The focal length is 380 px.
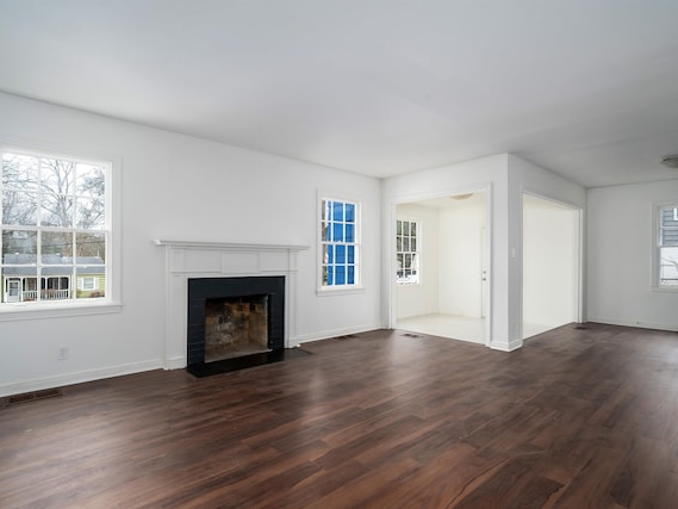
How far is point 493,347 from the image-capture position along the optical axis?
5213mm

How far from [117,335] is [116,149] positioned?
1.97 metres

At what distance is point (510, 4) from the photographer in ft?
7.07

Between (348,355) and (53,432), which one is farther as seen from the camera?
(348,355)

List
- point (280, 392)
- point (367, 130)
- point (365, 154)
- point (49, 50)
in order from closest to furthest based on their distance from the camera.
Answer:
1. point (49, 50)
2. point (280, 392)
3. point (367, 130)
4. point (365, 154)

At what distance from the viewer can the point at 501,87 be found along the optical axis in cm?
319

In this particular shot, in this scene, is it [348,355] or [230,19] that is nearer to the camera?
[230,19]

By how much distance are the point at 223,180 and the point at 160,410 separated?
2815 millimetres

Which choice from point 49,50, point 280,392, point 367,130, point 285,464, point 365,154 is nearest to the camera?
point 285,464

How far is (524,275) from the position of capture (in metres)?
8.27

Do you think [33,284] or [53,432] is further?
[33,284]

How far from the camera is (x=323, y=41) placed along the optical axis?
258cm

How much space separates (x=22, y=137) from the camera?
3.65 m

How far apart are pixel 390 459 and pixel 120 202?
12.1ft

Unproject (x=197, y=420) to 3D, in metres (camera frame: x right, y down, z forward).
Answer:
(-1.10, 1.29, 3.01)

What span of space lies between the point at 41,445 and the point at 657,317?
28.9 feet

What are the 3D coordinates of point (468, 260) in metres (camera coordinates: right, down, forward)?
(2.92, 0.13, 8.42)

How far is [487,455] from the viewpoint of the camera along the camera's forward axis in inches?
95.0

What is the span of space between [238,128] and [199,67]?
4.41 feet

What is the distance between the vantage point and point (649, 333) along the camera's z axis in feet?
20.8

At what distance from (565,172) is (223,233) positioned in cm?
551

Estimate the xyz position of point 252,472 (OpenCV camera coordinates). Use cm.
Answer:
(-51, 128, 226)

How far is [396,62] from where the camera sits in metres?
2.83
